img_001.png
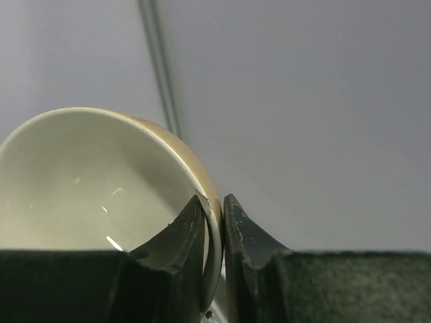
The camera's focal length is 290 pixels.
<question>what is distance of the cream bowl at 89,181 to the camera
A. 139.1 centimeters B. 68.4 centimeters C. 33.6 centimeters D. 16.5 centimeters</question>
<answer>D.</answer>
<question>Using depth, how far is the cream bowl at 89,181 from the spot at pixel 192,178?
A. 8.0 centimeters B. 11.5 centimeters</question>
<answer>A.</answer>
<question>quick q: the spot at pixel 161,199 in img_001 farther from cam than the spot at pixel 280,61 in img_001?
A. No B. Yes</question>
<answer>A.</answer>
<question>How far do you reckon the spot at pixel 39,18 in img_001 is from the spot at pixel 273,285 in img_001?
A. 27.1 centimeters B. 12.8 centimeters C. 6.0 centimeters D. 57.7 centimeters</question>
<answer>D.</answer>
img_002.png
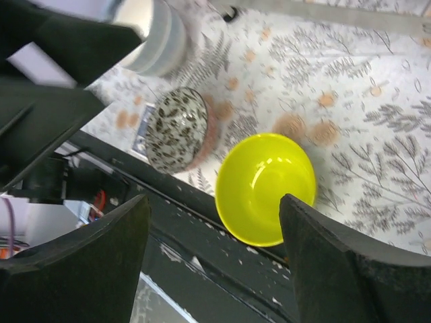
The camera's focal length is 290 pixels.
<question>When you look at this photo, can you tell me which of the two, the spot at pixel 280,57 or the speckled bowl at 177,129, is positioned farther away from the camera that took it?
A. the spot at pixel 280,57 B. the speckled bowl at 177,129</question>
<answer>B.</answer>
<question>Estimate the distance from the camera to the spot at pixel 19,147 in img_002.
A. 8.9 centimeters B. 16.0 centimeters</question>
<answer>B.</answer>
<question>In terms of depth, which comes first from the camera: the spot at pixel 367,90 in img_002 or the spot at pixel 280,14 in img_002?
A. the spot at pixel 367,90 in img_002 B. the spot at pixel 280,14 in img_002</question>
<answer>A.</answer>
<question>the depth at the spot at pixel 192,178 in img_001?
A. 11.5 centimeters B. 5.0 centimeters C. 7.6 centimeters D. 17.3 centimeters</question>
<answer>A.</answer>
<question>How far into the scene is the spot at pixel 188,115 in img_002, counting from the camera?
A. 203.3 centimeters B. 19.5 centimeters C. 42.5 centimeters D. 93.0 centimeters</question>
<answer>C.</answer>
